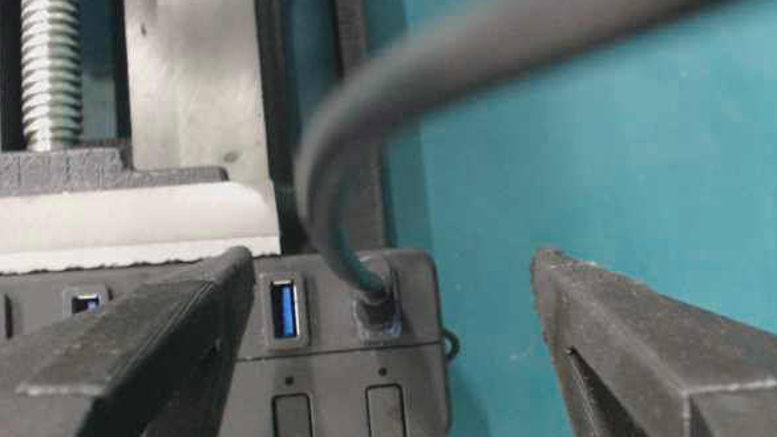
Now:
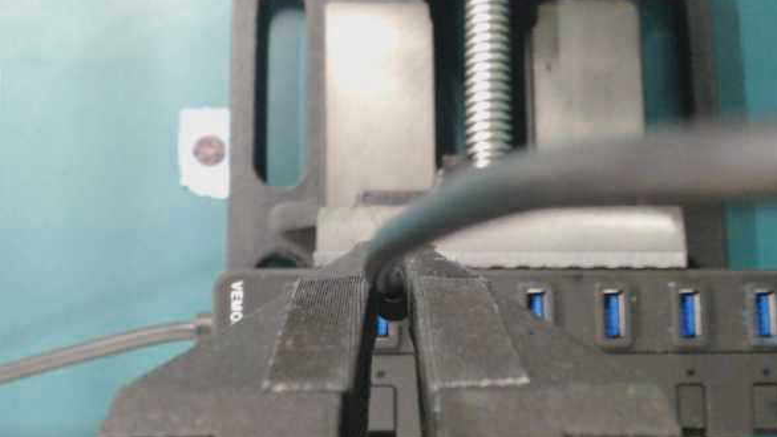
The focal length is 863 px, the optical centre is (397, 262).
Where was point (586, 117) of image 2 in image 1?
[191, 87]
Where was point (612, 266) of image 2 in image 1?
[189, 258]
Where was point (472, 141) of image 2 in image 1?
[29, 118]
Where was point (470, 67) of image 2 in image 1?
[26, 29]
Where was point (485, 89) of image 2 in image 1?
[43, 55]
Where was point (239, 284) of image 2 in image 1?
out of view
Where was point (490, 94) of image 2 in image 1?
[50, 62]
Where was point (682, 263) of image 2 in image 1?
[276, 249]
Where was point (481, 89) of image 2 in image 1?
[39, 56]
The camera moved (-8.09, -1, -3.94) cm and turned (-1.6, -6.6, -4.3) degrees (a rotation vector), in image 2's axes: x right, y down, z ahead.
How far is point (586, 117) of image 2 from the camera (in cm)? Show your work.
In image 1: (191, 87)
Lens distortion: small
With the camera's turn undone = (191, 87) rotated by (1.6, 6.6, 4.3) degrees = (307, 54)
Disparity in x = 307 - 586 = -279 px
Pixels from centre = 307 - 397 = -90 px
Depth = (focal length × move right - pixels from centre × move ahead) / disparity = (863 × (-8.09) - (-90) × (-3.94)) / (-279) = (-6981.67 - 354.6) / (-279) = -7336.27 / (-279) = 26.3 cm
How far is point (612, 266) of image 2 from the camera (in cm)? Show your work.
In image 1: (189, 258)
Lens distortion: small
With the camera's turn undone = (189, 258) rotated by (1.6, 6.6, 4.3) degrees = (293, 223)
Disparity in x = 293 - 612 = -319 px
Pixels from centre = 293 - 397 = -104 px
Depth = (focal length × move right - pixels from centre × move ahead) / disparity = (863 × (-8.09) - (-104) × (-3.94)) / (-319) = (-6981.67 - 409.76) / (-319) = -7391.43 / (-319) = 23.2 cm
